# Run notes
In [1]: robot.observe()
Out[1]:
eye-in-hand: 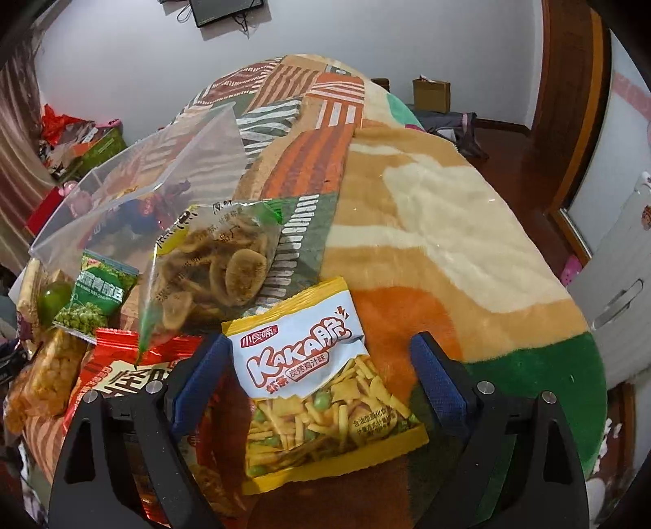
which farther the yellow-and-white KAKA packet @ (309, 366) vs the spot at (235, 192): The spot at (235, 192).
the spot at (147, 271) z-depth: 3.9 inches.
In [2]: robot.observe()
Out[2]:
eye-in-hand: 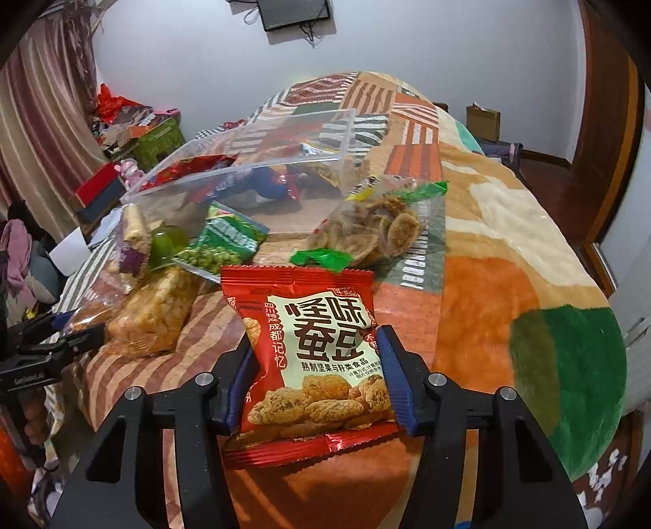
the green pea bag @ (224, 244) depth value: 7.5 inches.
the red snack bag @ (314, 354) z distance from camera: 3.7 inches.
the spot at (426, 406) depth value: 2.5 inches.
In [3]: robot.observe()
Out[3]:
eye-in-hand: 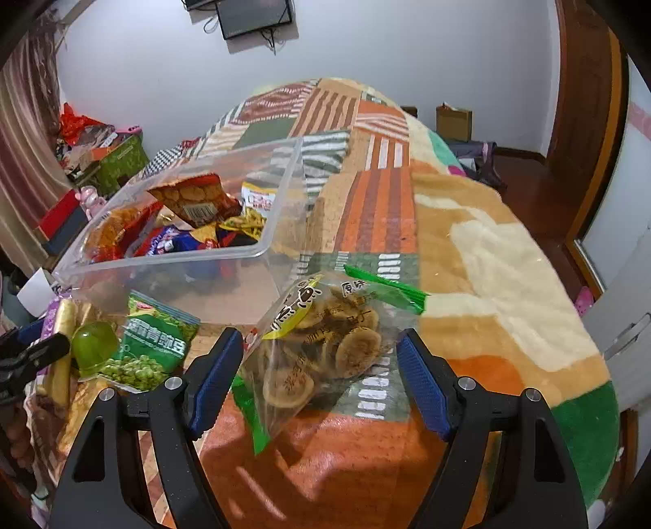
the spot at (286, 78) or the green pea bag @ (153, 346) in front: The green pea bag @ (153, 346).
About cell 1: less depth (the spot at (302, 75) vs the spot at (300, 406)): The spot at (300, 406).
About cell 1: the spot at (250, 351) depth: 4.0 inches.
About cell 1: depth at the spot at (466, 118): 39.3 inches.
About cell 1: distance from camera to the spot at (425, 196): 7.4 inches.
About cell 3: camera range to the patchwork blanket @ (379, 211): 8.9 inches.
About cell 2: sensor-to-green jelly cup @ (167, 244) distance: 7.1 inches.
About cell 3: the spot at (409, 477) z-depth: 3.4 inches.
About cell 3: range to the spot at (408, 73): 43.2 inches.
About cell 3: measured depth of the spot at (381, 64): 42.1 inches.
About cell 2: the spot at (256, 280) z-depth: 4.4 inches.
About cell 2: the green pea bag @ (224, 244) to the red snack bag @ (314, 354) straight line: 5.2 inches.
